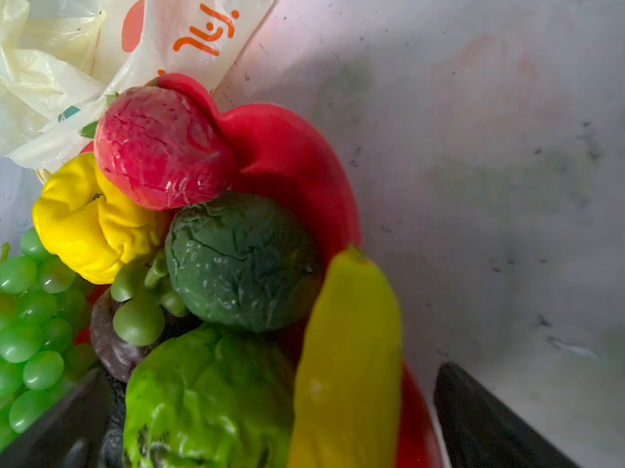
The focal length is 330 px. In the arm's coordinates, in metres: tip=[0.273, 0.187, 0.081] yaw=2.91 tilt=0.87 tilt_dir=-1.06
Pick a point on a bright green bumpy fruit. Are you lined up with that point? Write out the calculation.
Bright green bumpy fruit: at (212, 396)
Spot straight below the gripper: (363, 330)
Gap right in the picture ≈ -0.019 m
Gap up in the picture ≈ -0.007 m
Picture right, in the arm's axes = (cos(yaw), sin(yaw)) = (cos(2.91), sin(2.91)) = (-0.973, 0.230)
Picture up, in the arm's axes = (-sin(yaw), cos(yaw)) = (-0.230, -0.973)
Move = gap right * picture right + gap up * picture up = -0.019 * (-0.973, 0.230) + (-0.007) * (-0.230, -0.973) = (0.020, 0.002) m
New position = tip + move = (0.273, 0.187) + (0.020, 0.002) = (0.293, 0.189) m
Distance to move = sqrt(0.020^2 + 0.002^2) = 0.02010 m
Lined up (within 0.02 m)? 0.02010 >= 0.02, so no
